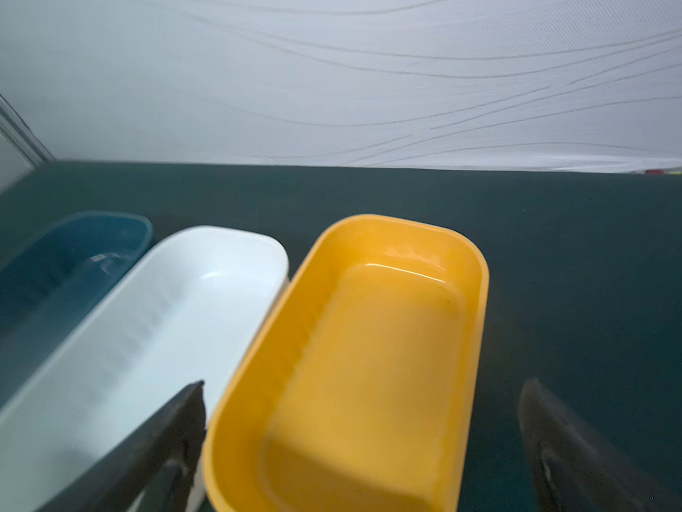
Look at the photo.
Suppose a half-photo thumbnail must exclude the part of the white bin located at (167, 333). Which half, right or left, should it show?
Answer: right
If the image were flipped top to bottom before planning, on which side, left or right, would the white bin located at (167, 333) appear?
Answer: left
